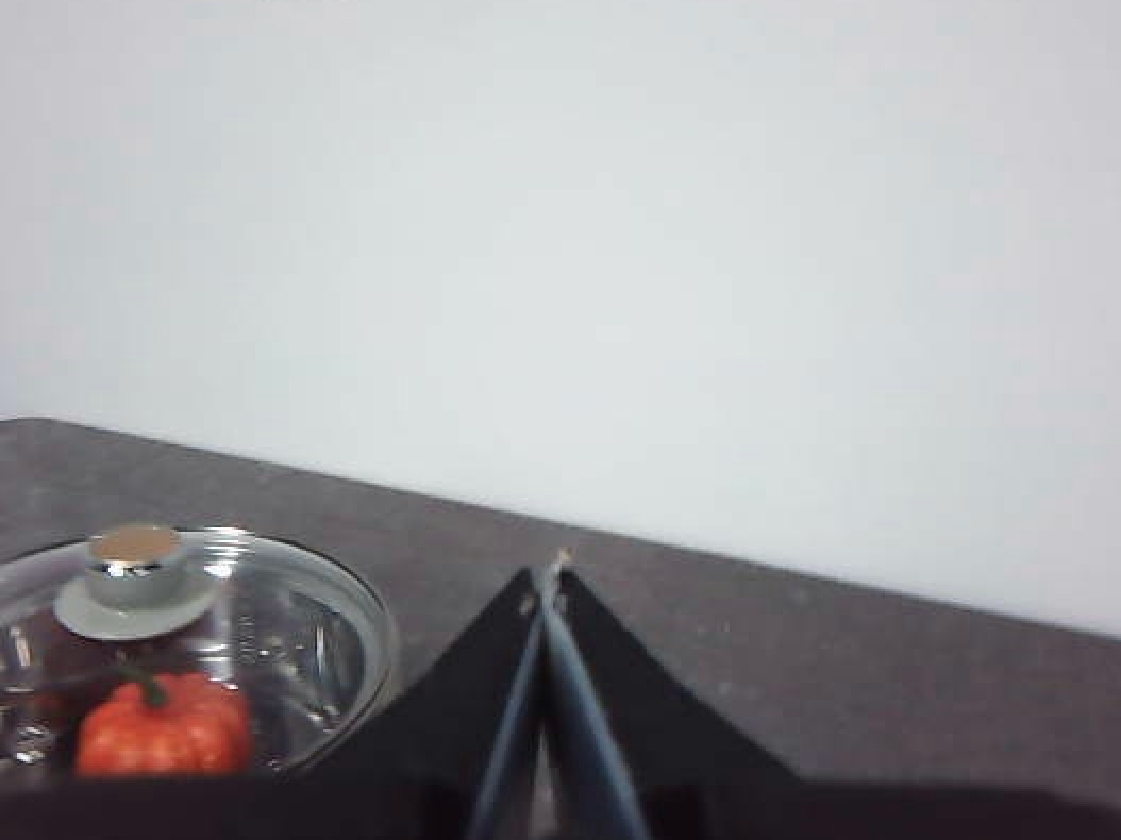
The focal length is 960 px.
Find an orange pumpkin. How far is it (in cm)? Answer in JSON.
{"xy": [162, 726], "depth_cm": 45.8}
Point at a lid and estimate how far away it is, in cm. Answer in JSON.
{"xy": [126, 653], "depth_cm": 43.5}
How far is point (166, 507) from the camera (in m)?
0.899
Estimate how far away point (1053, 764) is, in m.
0.618
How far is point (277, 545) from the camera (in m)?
0.550
